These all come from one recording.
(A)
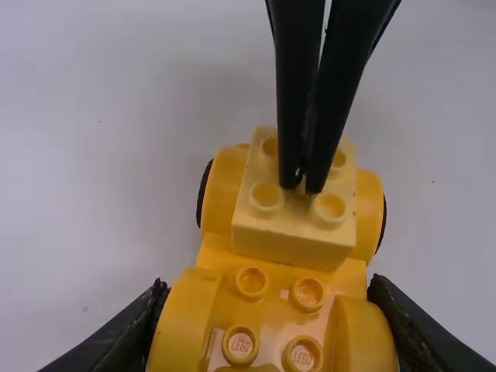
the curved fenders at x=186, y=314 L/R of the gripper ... Left.
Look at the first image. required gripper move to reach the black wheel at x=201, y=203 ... Left 1.8 cm, then up 2.3 cm, then forward 1.9 cm.
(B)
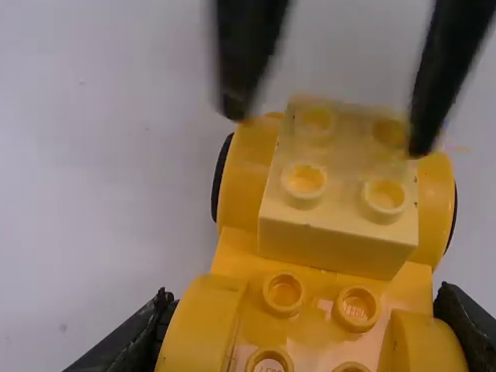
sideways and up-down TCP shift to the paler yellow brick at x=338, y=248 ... Right 1.0 cm, then up 2.1 cm.
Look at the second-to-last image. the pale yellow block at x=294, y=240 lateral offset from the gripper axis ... Right 1.0 cm.
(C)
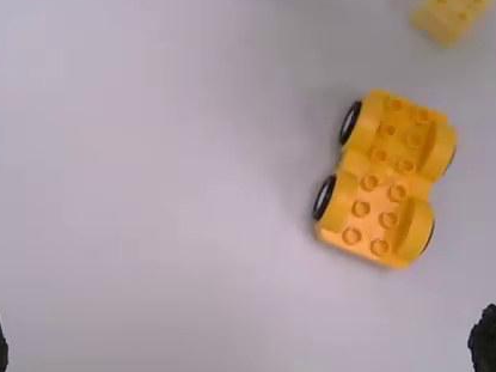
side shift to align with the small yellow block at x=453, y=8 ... Right 13.9 cm.
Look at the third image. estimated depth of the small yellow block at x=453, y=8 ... 28.5 cm.
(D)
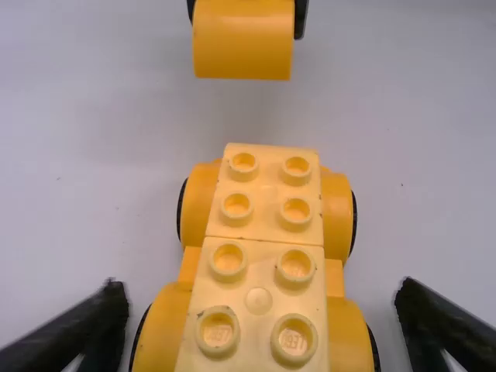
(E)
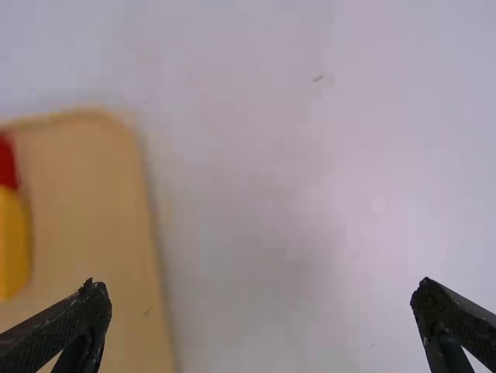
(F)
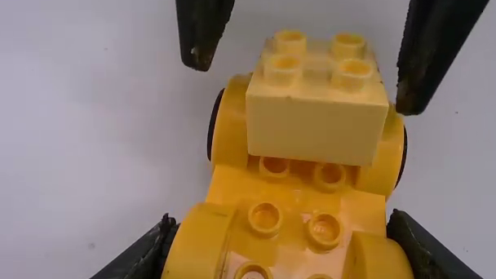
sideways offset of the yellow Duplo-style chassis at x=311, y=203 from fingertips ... Right 1.2 cm.
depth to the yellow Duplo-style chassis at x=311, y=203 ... 9.1 cm.
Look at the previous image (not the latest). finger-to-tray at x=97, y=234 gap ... 13.6 cm.
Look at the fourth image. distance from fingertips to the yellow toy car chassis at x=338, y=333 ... 2.9 cm.
